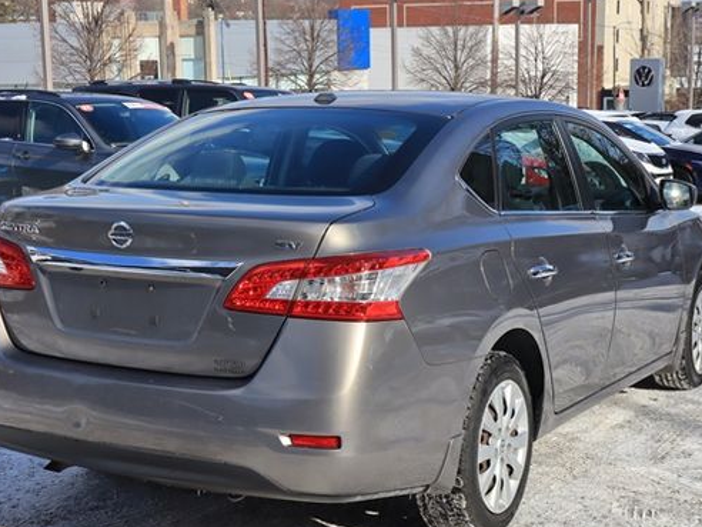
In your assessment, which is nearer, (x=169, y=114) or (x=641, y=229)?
(x=641, y=229)

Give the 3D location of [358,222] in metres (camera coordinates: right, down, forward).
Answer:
(0.03, -0.14, 3.91)

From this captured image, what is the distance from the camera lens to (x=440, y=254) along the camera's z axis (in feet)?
13.4

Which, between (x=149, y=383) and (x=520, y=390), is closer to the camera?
(x=149, y=383)

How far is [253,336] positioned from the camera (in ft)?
12.4

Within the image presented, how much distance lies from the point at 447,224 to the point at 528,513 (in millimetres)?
1318

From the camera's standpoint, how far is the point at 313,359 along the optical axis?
3724mm

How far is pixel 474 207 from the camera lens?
4478 mm

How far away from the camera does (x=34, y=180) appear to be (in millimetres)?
11851

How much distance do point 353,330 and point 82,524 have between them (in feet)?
5.13

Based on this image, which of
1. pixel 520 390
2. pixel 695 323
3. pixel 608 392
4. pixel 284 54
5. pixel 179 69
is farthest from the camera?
pixel 284 54

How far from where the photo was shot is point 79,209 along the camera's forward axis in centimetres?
415

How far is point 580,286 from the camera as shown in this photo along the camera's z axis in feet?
16.7

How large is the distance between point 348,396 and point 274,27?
64.7 m

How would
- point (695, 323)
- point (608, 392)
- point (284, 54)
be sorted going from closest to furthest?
point (608, 392)
point (695, 323)
point (284, 54)

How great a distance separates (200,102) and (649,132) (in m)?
10.3

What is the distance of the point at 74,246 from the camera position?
4.08 meters

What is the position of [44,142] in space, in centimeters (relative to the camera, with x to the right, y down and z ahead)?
(-315, -125, 1203)

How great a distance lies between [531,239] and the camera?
4739mm

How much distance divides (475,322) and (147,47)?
68495mm

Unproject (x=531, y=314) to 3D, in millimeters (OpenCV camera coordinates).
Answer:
(709, 202, 4610)

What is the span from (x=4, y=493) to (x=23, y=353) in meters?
0.99
